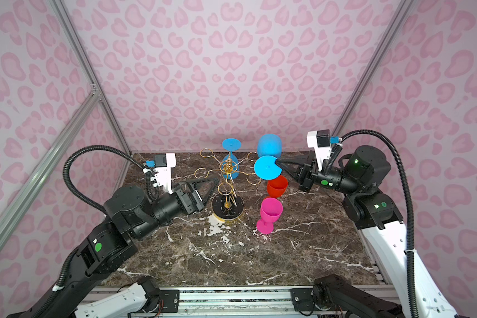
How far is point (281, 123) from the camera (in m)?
1.129
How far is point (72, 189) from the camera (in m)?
0.386
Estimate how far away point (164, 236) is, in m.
0.905
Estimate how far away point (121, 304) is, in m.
0.566
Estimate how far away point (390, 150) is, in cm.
46.1
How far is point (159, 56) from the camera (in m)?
0.872
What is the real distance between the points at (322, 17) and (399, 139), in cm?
54.1
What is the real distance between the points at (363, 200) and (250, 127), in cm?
76.2
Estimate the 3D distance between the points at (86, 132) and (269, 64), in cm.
84.1
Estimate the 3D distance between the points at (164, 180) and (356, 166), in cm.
41.4
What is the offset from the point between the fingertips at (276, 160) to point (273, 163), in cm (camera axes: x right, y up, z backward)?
-0.7, -0.6, -0.3
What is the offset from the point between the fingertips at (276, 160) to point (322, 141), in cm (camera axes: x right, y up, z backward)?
7.7, 4.0, 9.1
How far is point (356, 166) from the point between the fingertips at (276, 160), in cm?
18.1
